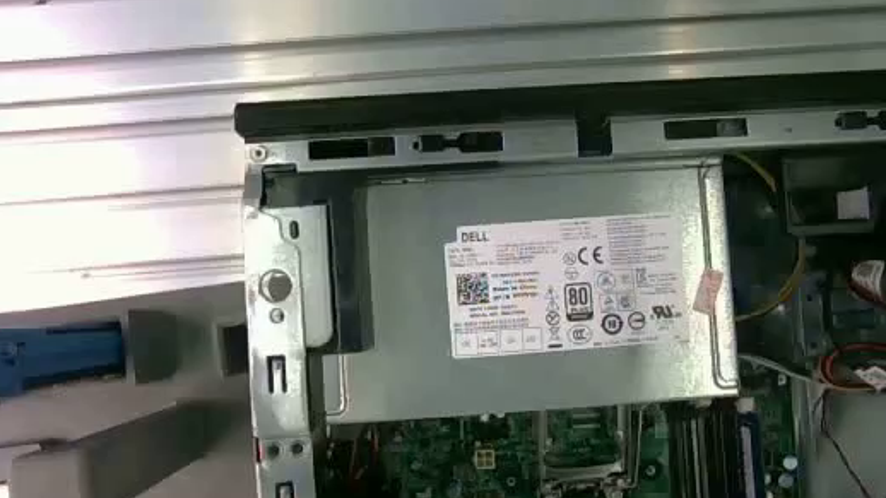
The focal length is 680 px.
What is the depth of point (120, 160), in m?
0.380
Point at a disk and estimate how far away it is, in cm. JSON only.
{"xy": [14, 363], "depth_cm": 24.7}
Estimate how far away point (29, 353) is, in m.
0.258
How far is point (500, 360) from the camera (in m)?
0.219
